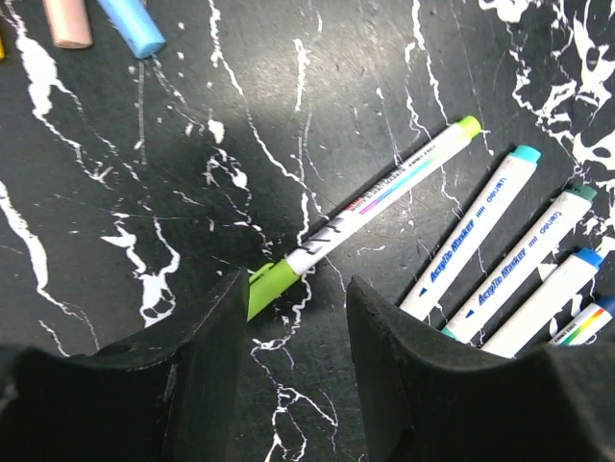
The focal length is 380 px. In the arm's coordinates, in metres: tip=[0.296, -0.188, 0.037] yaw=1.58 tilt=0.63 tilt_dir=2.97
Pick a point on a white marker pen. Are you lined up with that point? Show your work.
White marker pen: pixel (384, 192)
Spot straight below the gripper: (292, 268)
Error right in the picture ≈ 0.040 m
Error up in the picture ≈ 0.033 m
Picture right, in the arm's axes = (cos(yaw), sin(yaw)) = (cos(1.58), sin(1.58)) = (-0.009, 1.000)
Picture up, in the arm's axes = (-sin(yaw), cos(yaw)) = (-1.000, -0.009)
Move = error right × picture right + error up × picture up = 0.040 × (-0.009, 1.000) + 0.033 × (-1.000, -0.009) = (-0.033, 0.040) m
Goal = tip + move = (0.296, -0.188) + (-0.033, 0.040) = (0.263, -0.148) m
Length of the move = √((-0.033)² + 0.040²) = 0.052 m
Lined up (within 0.02 m)? 0.052 ≥ 0.02, so no
